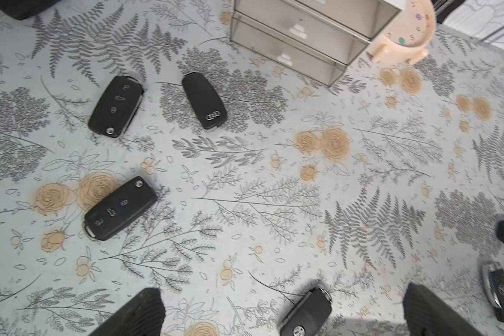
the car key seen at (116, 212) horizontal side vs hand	left
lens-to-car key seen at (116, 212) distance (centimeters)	25.0
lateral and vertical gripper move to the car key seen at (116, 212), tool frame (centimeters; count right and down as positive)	-16.1, 7.4
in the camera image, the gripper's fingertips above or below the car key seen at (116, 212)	below
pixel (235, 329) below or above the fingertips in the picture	below
